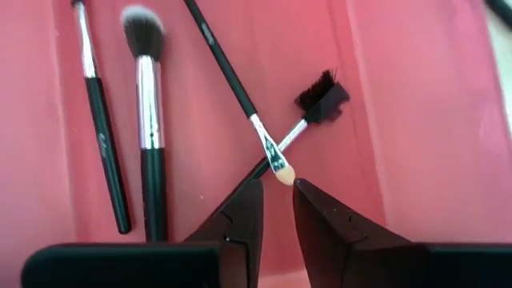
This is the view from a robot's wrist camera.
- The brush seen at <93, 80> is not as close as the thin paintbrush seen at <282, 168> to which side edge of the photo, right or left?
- right
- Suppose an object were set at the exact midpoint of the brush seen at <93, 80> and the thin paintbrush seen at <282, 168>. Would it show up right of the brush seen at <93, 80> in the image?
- yes
